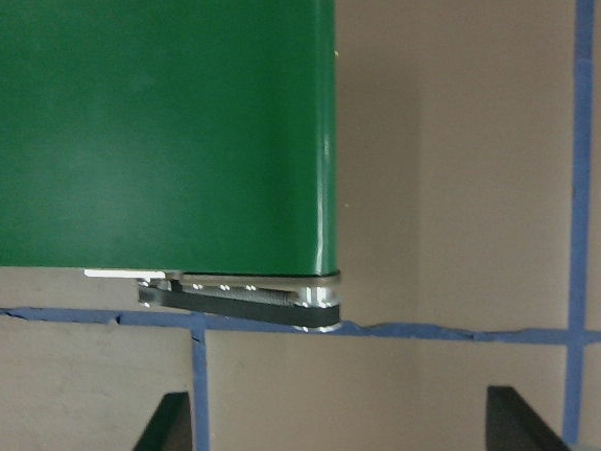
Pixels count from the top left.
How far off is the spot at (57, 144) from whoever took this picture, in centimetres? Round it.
Roughly 25 cm from the viewpoint.
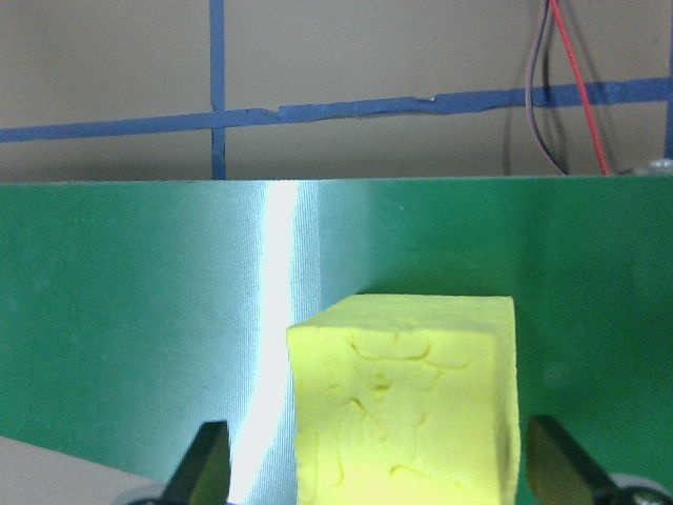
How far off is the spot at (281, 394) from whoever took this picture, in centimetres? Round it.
Roughly 21 cm from the viewpoint.
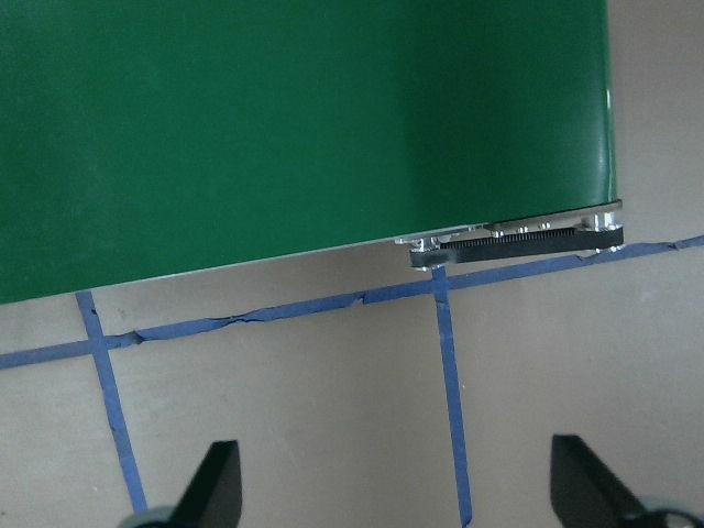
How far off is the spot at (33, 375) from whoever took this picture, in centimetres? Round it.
Roughly 34 cm from the viewpoint.
